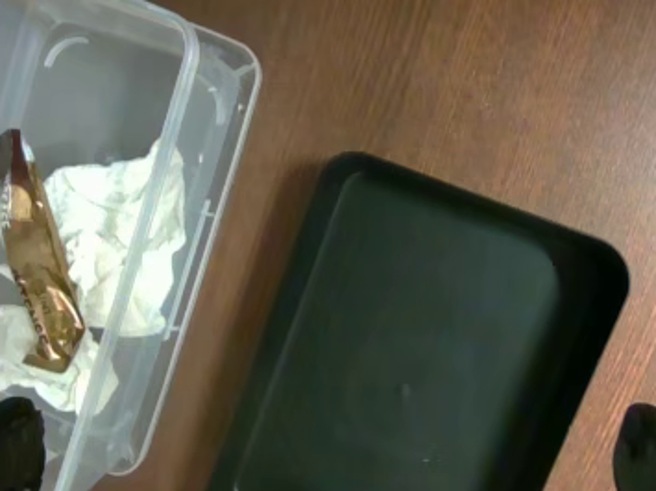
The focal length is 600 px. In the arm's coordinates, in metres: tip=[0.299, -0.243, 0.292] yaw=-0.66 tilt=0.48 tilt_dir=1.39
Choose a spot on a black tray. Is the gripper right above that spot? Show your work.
Black tray: at (451, 298)
Going straight down, the gripper lands at: (434, 263)
Offset right in the image ≈ 0.012 m
Offset up in the image ≈ -0.021 m
Image right, in the arm's axes = (cos(yaw), sin(yaw)) = (cos(-0.66), sin(-0.66)) = (0.790, -0.613)
Image up, in the arm's axes = (-sin(yaw), cos(yaw)) = (0.613, 0.790)
Move = offset right · image right + offset up · image up = 0.012 · (0.790, -0.613) + (-0.021) · (0.613, 0.790) = (-0.003, -0.024) m
Goal = tip + move = (0.299, -0.243) + (-0.003, -0.024) = (0.296, -0.267) m
Distance to move = √((-0.003)² + (-0.024)²) = 0.024 m
Lined up (within 0.02 m)? 0.024 ≥ 0.02, so no
